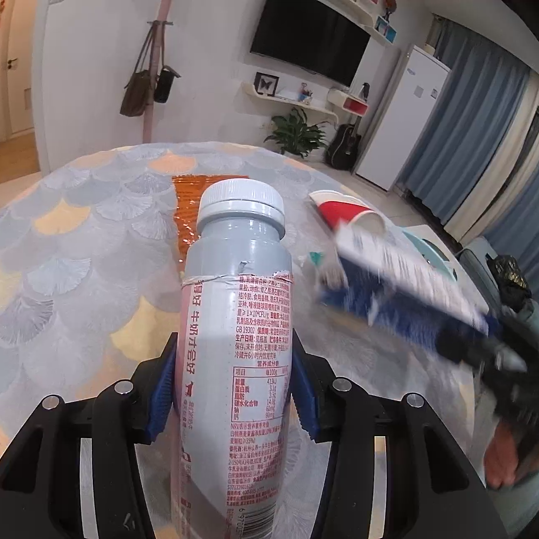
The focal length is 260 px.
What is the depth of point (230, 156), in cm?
32.5
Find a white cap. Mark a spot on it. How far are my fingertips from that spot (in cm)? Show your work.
Where the fingertips would meet: pixel (234, 341), depth ≈ 13.1 cm
White cap: pixel (235, 195), depth ≈ 10.2 cm
Forward = object depth − fingertip depth = 10.2 − 13.1 = -2.9 cm
Right of the fingertips ≈ 0.0 cm
Down from the fingertips ≈ -6.7 cm
Straight-line distance = √(forward² + right² + down²) = √((-2.9)² + 0.0² + (-6.7)²) = 7.3 cm
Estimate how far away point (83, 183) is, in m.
0.23
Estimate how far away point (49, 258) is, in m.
0.17
